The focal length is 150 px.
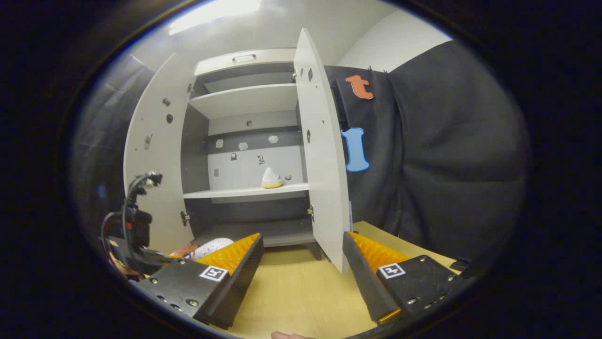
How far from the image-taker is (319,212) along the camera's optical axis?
0.360m

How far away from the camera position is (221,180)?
0.715 metres

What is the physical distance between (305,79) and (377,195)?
87.6cm

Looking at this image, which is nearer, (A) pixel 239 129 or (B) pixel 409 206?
(A) pixel 239 129

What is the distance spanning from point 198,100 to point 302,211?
0.799 metres

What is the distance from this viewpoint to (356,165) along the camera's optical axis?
89.3cm

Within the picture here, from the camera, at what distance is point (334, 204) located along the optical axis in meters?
0.255

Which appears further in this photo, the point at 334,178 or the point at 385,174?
the point at 385,174

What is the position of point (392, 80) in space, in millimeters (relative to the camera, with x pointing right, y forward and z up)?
(760, 864, 885)

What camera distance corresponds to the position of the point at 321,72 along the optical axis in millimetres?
238

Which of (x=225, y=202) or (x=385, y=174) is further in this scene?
(x=385, y=174)

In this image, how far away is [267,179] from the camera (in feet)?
1.638

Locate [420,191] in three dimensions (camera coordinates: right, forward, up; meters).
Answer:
(0.811, 0.786, -0.143)

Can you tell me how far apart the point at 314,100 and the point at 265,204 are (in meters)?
0.597

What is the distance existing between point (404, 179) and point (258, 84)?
3.890 ft

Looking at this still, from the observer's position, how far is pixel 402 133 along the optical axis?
89.6 cm

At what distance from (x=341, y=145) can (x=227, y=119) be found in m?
0.743

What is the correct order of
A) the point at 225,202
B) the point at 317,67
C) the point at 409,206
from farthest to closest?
the point at 409,206 > the point at 225,202 > the point at 317,67

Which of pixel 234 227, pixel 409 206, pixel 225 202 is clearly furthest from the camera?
pixel 409 206

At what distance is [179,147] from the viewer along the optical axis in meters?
0.421

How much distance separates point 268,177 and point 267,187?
0.037 metres

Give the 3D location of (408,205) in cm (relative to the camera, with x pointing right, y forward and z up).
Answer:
(79.4, 89.3, -27.1)

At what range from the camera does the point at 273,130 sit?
2.510 ft
